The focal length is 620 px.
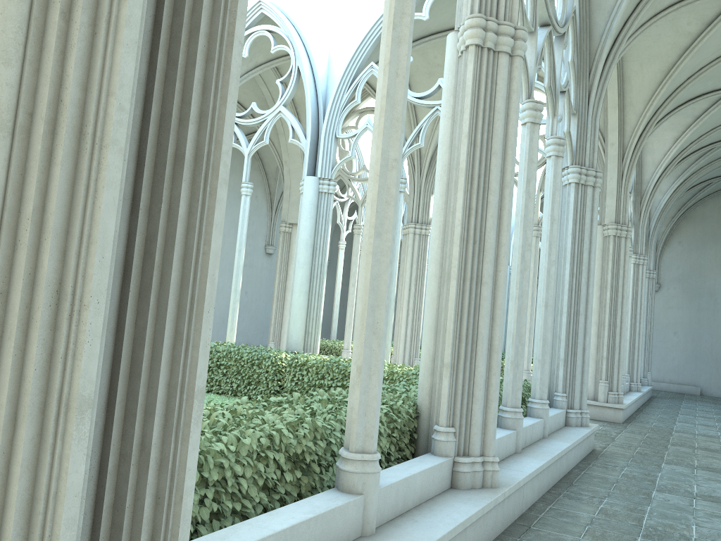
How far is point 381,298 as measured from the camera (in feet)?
11.8

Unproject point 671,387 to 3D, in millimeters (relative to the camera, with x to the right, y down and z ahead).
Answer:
(11716, 4418, 23532)

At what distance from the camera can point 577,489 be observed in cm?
654

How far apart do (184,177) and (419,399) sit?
3.61 meters

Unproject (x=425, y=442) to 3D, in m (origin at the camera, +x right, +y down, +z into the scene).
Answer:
(0.52, 1.38, 5.02)

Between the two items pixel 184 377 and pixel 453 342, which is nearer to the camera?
pixel 184 377

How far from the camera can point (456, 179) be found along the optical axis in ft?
16.3

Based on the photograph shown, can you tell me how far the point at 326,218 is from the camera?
37.2ft

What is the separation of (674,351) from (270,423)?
23609 millimetres

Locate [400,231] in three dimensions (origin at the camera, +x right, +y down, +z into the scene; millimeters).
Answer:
(677, -665, 10630)

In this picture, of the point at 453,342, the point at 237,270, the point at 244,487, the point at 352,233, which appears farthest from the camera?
the point at 352,233

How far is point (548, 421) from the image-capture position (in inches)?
297

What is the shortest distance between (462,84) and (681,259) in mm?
22176

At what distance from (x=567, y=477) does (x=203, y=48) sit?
6.57 meters

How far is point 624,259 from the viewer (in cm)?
1315

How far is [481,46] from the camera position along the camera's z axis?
5026mm

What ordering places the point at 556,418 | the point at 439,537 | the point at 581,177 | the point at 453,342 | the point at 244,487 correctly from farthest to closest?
1. the point at 581,177
2. the point at 556,418
3. the point at 453,342
4. the point at 439,537
5. the point at 244,487

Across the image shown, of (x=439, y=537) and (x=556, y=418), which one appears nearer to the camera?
(x=439, y=537)

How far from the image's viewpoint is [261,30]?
12.5m

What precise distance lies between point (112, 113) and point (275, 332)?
15546 mm

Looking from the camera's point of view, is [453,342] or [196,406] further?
[453,342]

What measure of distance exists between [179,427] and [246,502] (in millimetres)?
1468

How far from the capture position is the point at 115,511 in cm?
186
